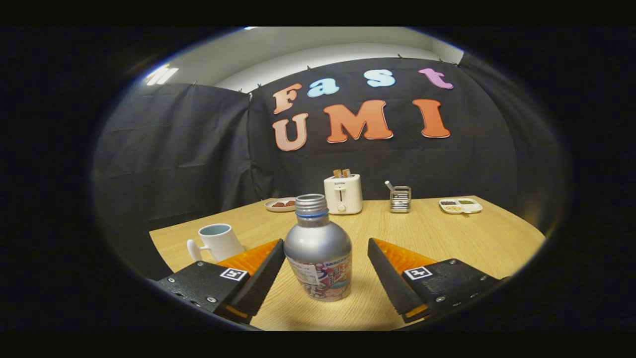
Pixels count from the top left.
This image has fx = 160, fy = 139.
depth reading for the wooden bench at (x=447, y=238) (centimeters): 29
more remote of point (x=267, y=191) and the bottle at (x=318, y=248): point (x=267, y=191)
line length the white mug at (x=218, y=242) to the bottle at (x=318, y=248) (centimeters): 25
